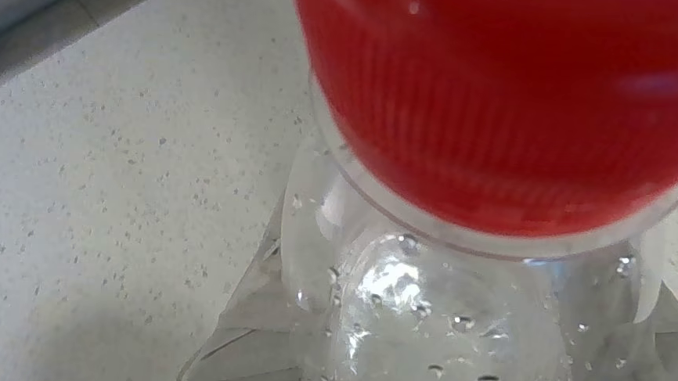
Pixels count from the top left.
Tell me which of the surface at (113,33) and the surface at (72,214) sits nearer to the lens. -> surface at (72,214)
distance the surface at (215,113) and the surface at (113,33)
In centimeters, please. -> 10.9
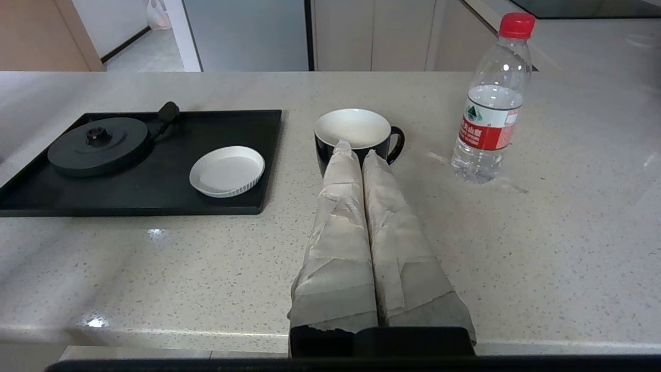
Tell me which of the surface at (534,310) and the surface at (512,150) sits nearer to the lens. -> surface at (534,310)
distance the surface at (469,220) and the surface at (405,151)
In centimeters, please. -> 14.8
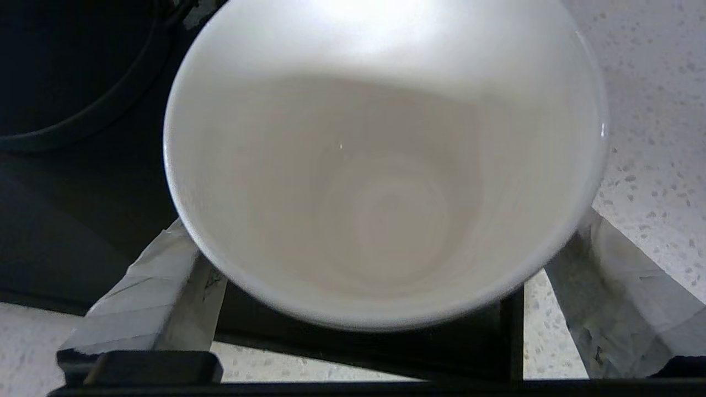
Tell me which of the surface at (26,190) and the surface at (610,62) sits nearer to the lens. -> surface at (610,62)
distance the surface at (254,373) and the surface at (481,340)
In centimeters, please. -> 9.7
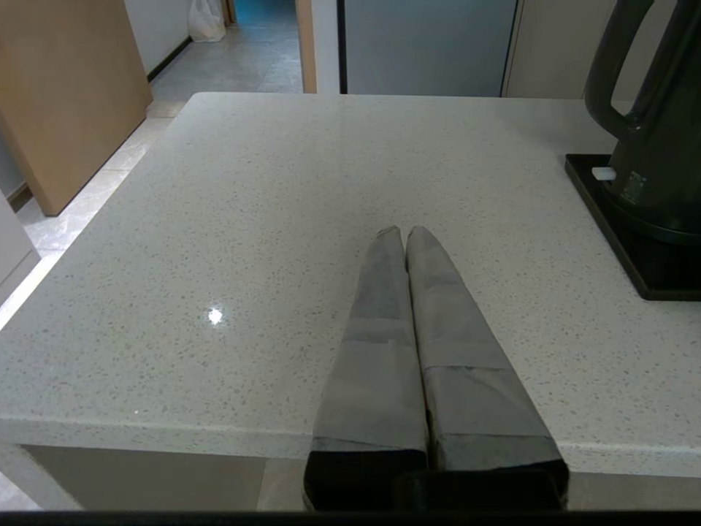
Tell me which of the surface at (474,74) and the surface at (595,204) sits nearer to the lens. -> surface at (595,204)
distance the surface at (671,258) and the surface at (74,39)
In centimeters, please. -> 261.6
